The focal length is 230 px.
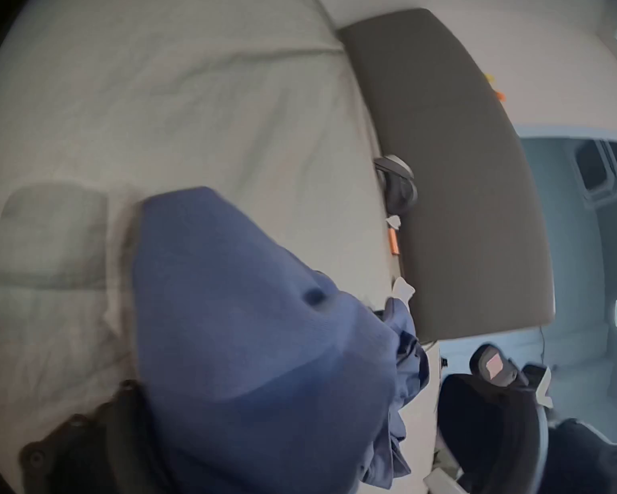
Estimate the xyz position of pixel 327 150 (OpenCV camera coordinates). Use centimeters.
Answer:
(2.2, -12.1, 27.0)

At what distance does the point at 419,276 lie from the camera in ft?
1.975

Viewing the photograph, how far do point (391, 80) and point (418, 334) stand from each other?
90.5 centimetres

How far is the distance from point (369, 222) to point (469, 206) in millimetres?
385

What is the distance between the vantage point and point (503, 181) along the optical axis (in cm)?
48.6

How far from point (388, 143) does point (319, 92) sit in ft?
1.575

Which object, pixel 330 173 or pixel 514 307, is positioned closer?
pixel 330 173

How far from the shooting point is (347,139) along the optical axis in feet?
1.211

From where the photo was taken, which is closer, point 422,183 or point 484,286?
point 484,286

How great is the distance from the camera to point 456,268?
1.797 feet

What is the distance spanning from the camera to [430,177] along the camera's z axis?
60.1 cm

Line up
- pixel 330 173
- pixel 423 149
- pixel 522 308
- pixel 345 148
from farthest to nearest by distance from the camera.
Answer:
1. pixel 423 149
2. pixel 522 308
3. pixel 345 148
4. pixel 330 173

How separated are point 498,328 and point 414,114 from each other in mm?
728

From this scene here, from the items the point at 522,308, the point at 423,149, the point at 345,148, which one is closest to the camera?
the point at 345,148

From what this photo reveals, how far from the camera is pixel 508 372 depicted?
5.56 inches

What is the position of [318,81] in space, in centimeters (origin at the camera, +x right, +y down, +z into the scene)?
(0.8, -25.5, 29.2)

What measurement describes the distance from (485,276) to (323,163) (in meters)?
0.563

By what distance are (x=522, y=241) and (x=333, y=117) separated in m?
0.603

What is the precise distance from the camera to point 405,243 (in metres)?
0.629

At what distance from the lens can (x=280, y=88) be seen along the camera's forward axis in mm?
184

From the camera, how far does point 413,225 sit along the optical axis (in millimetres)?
621

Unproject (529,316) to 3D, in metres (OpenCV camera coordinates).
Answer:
(0.630, 0.185, 0.417)

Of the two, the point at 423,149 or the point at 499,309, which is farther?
the point at 423,149
